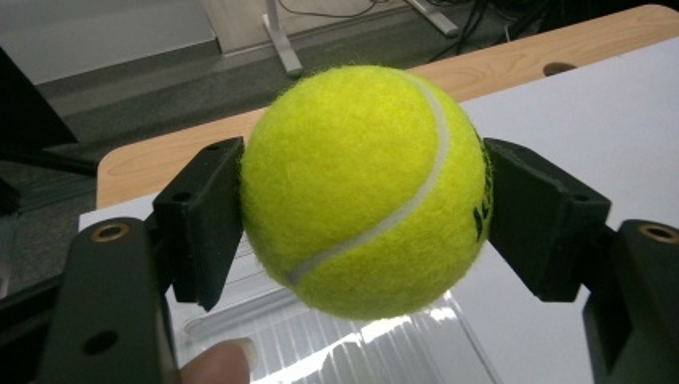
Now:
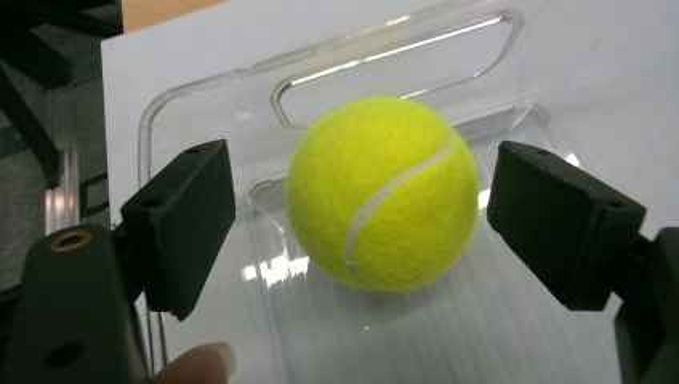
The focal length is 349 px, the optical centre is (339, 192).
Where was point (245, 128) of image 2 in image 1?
hidden
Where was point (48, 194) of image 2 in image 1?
out of view
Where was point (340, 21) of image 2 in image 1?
hidden
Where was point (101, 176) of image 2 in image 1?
hidden
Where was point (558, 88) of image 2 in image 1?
hidden
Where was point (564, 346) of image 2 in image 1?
out of view
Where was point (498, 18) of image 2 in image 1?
hidden
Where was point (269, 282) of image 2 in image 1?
out of view
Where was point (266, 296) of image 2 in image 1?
out of view
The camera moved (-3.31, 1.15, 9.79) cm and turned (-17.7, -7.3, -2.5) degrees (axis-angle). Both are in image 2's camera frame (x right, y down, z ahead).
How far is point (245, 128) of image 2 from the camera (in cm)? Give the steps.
In image 1: hidden, so can't triangulate
Estimated depth: about 18.3 cm
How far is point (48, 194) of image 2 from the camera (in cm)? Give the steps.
In image 1: out of view, so can't triangulate
Estimated depth: about 96.2 cm
